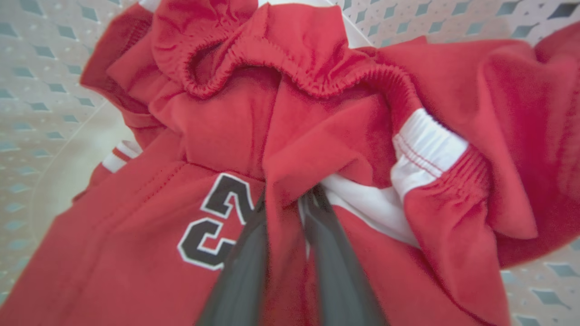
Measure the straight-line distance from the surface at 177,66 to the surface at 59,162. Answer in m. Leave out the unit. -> 0.095
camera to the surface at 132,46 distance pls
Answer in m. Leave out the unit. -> 0.121
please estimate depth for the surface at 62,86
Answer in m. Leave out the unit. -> 0.105
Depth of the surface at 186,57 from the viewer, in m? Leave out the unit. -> 0.112
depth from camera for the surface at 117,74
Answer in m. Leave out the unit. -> 0.121
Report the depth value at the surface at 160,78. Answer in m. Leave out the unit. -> 0.124
